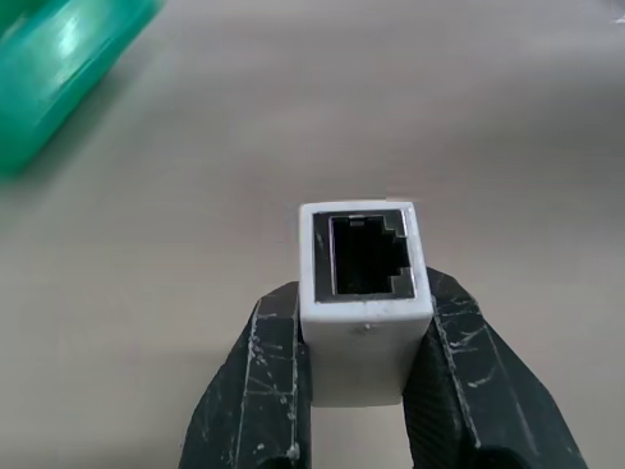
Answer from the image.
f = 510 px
**Question:** Along the viewing direction, how far away is the point at (x=427, y=427)?
1. 0.042 metres 2. 0.069 metres 3. 0.026 metres
**Answer:** 2

**Question:** Estimate how far from the lens the point at (x=481, y=389) is.
1. 0.032 metres 2. 0.062 metres 3. 0.009 metres 4. 0.016 metres
**Answer:** 2

**Question:** Distance of the point at (x=303, y=297) from the lens?
1. 0.070 metres 2. 0.296 metres 3. 0.144 metres
**Answer:** 1

**Question:** Is the point at (x=483, y=386) more distant from the camera than 0.03 metres?
1. Yes 2. No
**Answer:** 1

